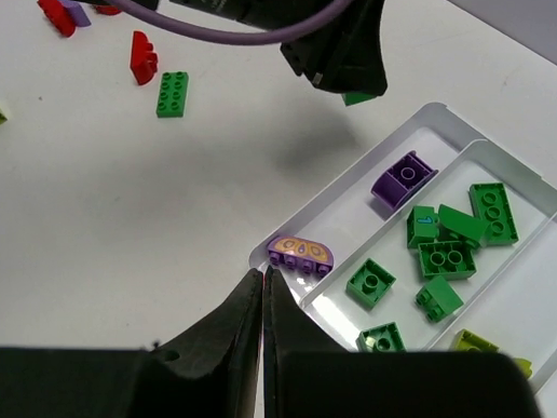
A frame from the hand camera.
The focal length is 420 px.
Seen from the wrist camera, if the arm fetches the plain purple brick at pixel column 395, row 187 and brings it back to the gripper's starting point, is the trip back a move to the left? Yes.
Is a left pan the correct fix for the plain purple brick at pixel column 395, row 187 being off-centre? No.
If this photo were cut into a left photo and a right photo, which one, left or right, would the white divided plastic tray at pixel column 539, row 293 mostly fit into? Right.
